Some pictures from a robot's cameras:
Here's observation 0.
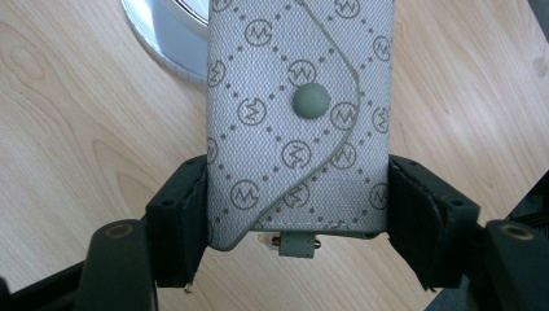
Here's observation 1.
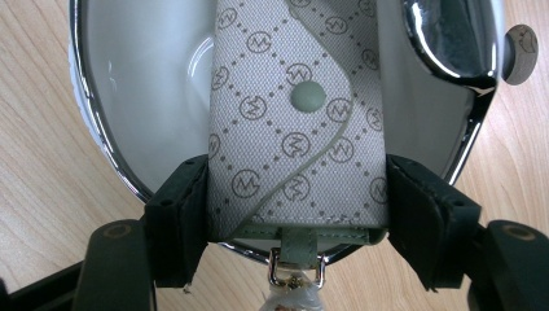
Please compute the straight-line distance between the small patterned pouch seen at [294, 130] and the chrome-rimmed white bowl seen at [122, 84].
approx. 6.7 centimetres

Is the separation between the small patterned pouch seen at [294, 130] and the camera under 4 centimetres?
no

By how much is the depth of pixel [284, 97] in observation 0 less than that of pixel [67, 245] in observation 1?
7.9 centimetres

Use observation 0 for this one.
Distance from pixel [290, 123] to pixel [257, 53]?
approx. 2.0 centimetres

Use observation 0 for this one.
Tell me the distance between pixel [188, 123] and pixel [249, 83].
approx. 15.3 centimetres

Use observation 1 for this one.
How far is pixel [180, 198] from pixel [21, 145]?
approx. 12.8 centimetres

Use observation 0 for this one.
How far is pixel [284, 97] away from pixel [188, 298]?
approx. 19.3 centimetres

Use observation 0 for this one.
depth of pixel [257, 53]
approx. 7.4 centimetres

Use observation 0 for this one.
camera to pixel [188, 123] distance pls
approx. 21.5 centimetres

